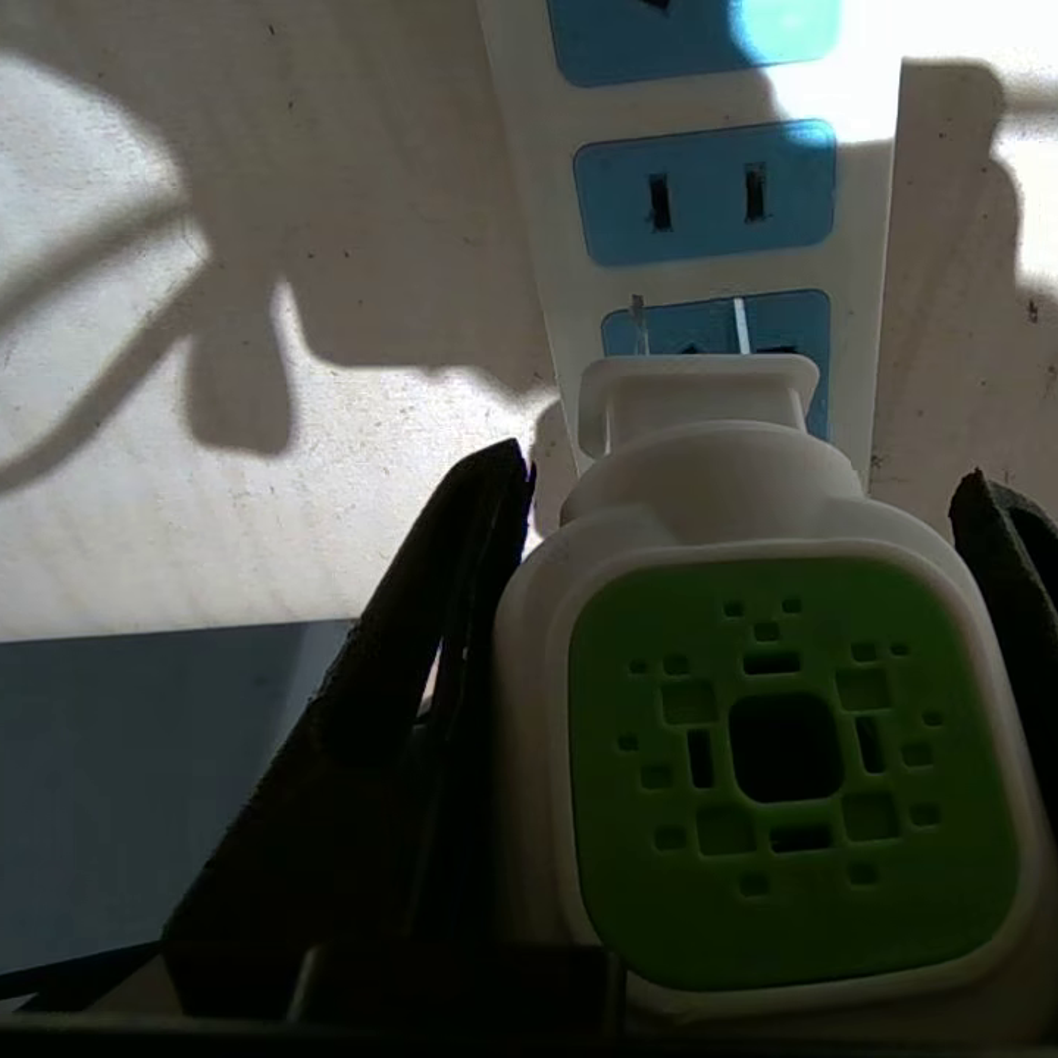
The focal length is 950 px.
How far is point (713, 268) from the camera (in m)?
0.139
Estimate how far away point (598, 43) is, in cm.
11.7
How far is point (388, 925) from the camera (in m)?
0.067
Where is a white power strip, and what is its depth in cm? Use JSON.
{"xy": [835, 90], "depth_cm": 12.3}
